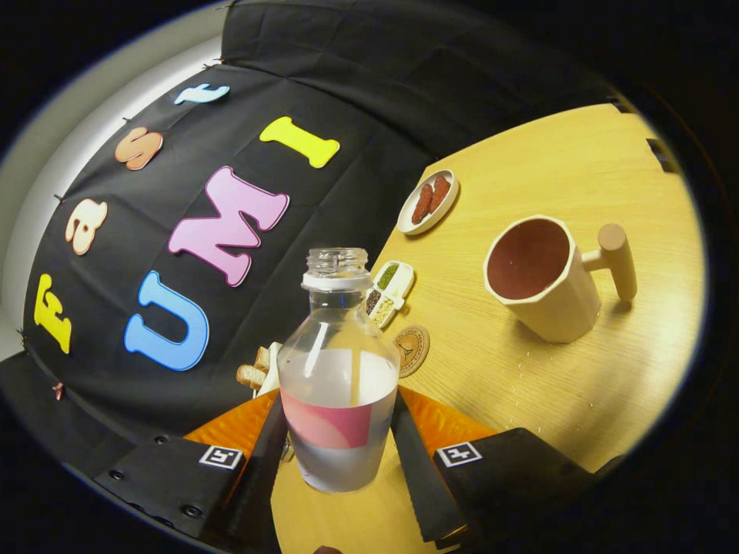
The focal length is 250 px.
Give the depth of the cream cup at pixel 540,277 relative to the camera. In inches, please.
roughly 8.3 in
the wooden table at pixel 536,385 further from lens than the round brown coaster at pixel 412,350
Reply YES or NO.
NO
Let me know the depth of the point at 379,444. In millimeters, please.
roughly 111 mm
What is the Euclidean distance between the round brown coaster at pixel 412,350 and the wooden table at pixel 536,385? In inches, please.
roughly 8.9 in
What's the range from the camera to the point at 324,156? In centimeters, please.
roughly 80.2 cm
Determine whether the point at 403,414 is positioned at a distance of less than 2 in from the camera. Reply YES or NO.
NO
